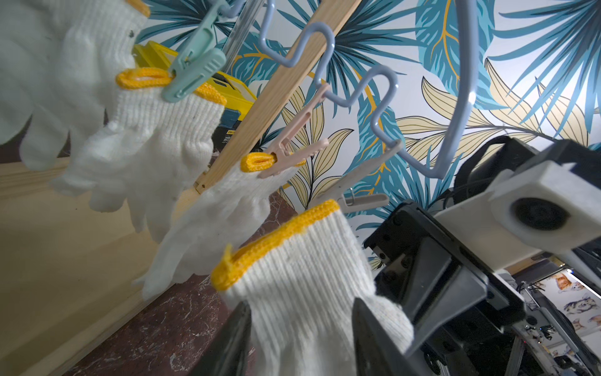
### Pixel [404, 64] is how far from the camera?
24.7 inches

### I want to know how far pixel [444, 275] is from the camera.
5.6 inches

### Compare the depth of pixel [75, 255] and pixel [295, 222]. Which is farther?
pixel [75, 255]

### Depth check: which is nearer the camera, pixel [105, 286] or pixel [301, 120]?
pixel [301, 120]

### Tell me the distance between the camera and pixel [387, 353].
2.5 inches

### What's the distance between pixel [404, 64] and pixel [75, 255]?
32.6 inches

